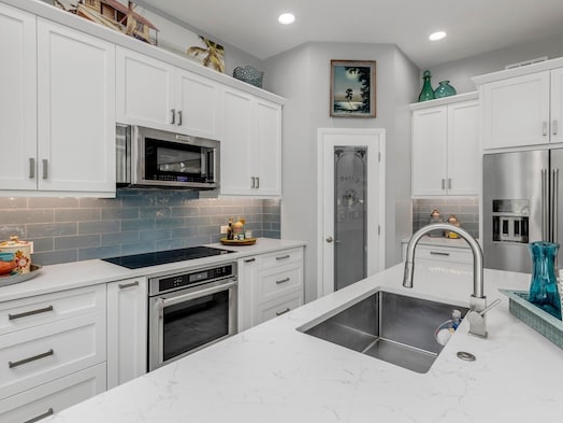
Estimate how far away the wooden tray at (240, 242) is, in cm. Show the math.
Endpoints: (219, 242), (256, 241)
True size ≈ 34.4 cm
Size in the image = √((256 − 219)² + (242 − 241)²) = 37 px
Focal length ≈ 320 px
Depth = focal length × true size / size in the image = 320 × 34.4 / 37 = 297.5 cm
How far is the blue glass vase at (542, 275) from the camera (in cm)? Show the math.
Endpoints: (543, 240), (546, 311)
True size ≈ 24.8 cm
Size in the image = √((546 − 543)² + (311 − 240)²) = 71 px
Depth = focal length × true size / size in the image = 320 × 24.8 / 71 = 111.8 cm
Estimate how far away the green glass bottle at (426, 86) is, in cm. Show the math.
Endpoints: (428, 69), (421, 102)
True size ≈ 36.4 cm
Size in the image = √((428 − 421)² + (102 − 69)²) = 34 px
Depth = focal length × true size / size in the image = 320 × 36.4 / 34 = 342.6 cm
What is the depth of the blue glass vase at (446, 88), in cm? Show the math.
Endpoints: (434, 92), (456, 92)
True size ≈ 24.6 cm
Size in the image = 456 − 434 = 22 px
Depth = focal length × true size / size in the image = 320 × 24.6 / 22 = 357.8 cm
